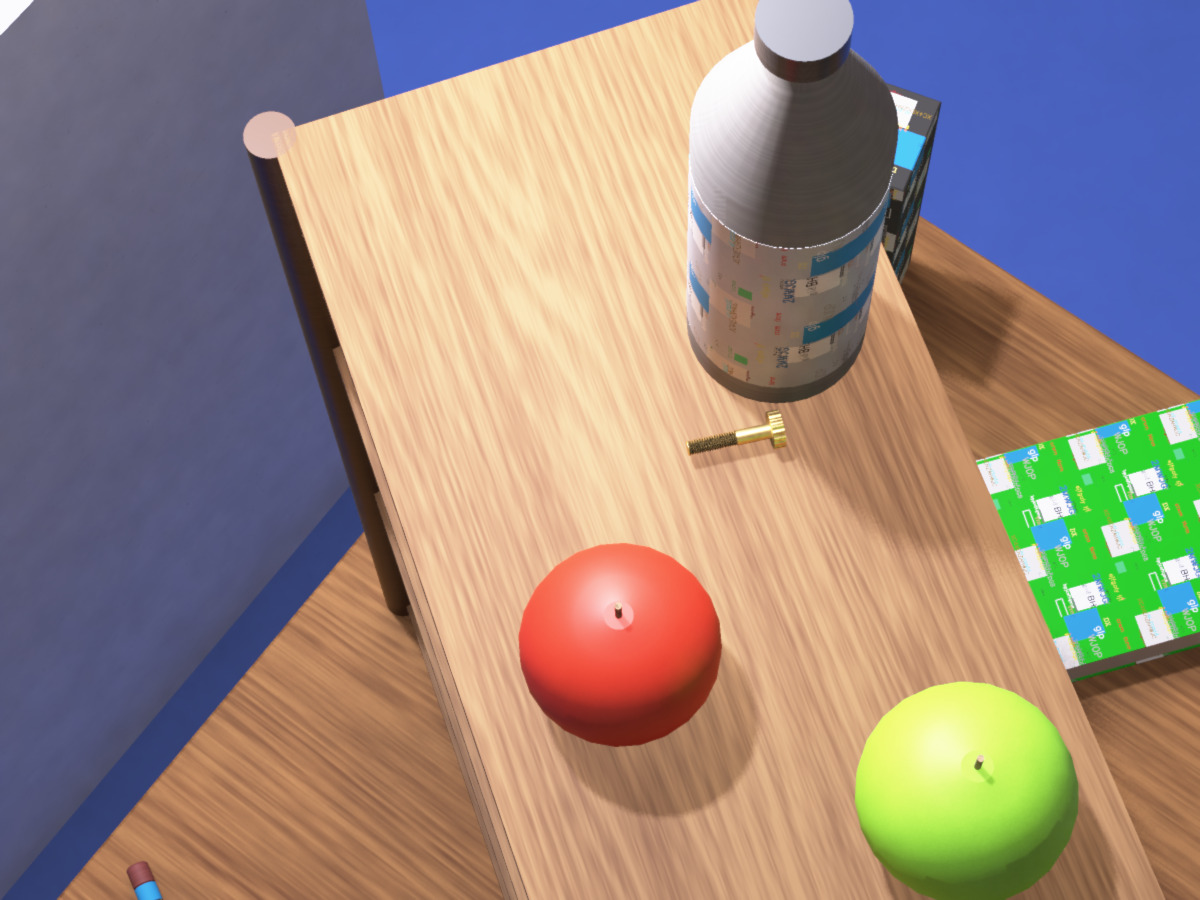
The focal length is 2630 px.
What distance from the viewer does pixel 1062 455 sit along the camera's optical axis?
1.553m

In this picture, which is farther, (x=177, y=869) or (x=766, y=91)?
(x=177, y=869)

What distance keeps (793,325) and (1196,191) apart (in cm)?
188.5

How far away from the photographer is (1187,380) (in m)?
2.634

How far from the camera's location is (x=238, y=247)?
205.8cm

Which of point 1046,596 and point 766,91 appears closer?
point 766,91

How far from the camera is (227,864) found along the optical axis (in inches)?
59.36

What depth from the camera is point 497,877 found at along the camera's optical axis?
58.44 inches

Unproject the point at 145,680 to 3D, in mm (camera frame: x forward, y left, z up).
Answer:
(2447, 423, -215)

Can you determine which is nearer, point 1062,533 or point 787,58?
point 787,58

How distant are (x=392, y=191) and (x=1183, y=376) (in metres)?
1.743

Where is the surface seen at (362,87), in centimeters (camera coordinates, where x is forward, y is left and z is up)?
(207.8, 18.8, 28.7)

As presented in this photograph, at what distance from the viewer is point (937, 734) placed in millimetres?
870

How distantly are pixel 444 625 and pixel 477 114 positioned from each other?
0.695 feet

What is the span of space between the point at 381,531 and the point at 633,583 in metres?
0.547

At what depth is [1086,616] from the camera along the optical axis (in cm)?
151.6

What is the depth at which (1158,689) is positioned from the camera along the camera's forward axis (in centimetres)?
153.4
